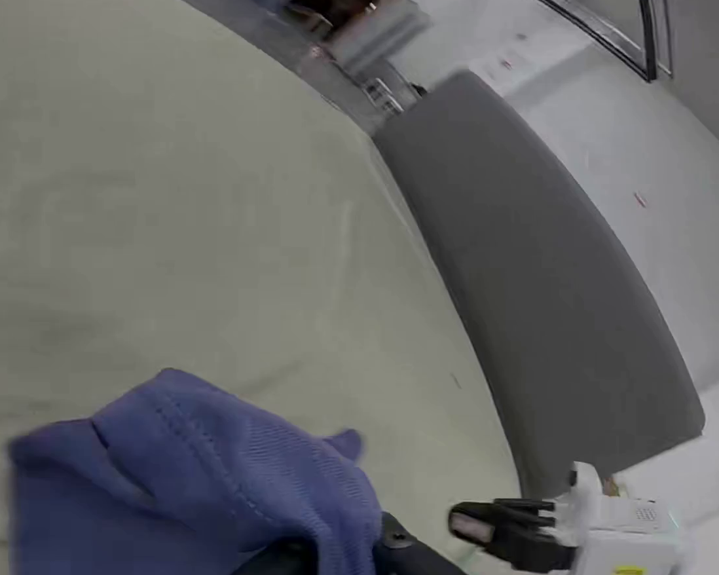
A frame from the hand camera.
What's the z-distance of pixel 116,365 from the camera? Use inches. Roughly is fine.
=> 10 inches
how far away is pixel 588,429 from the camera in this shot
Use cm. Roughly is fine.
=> 75 centimetres
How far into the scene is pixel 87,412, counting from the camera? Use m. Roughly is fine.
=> 0.21 metres
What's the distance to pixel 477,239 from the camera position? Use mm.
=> 1068 millimetres
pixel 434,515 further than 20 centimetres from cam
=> yep
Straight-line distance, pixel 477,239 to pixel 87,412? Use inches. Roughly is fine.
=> 41 inches
